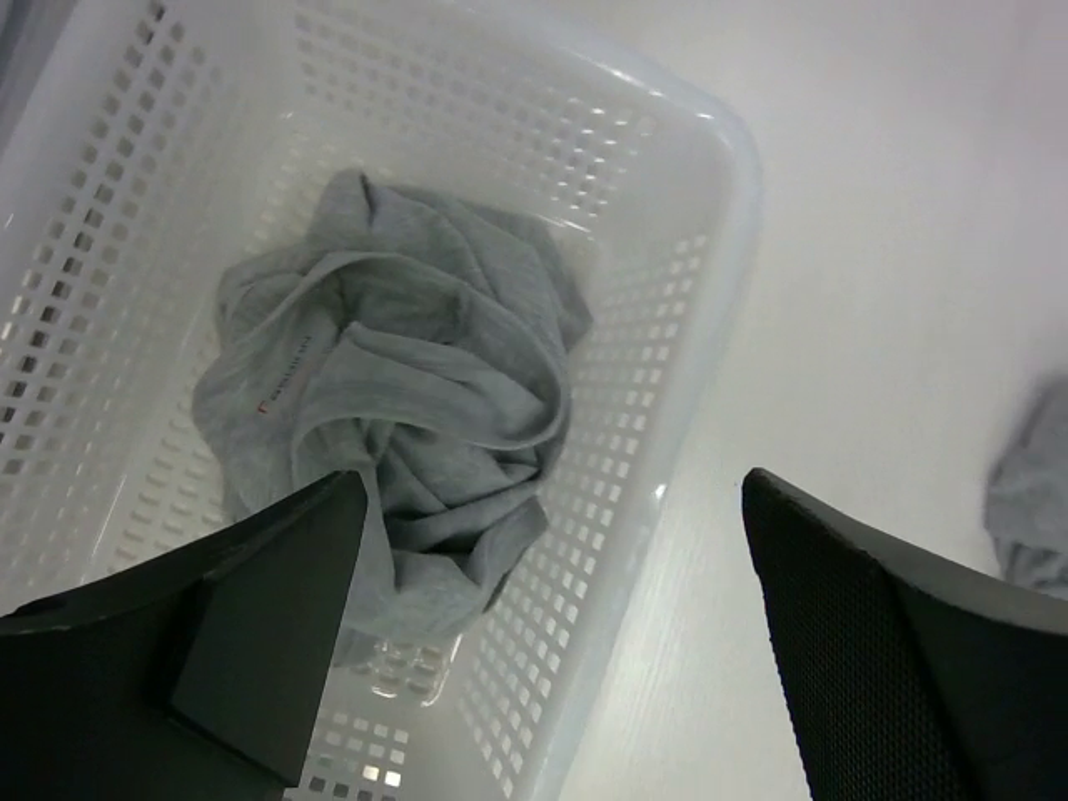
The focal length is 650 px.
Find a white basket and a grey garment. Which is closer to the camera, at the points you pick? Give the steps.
White basket: at (184, 132), depth ≈ 28.9 cm
Grey garment: at (397, 342), depth ≈ 25.9 cm
Depths: 25.9 < 28.9
Closer to the camera: grey garment
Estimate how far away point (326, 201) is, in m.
0.291
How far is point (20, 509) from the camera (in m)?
0.274
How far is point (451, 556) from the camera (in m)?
0.274
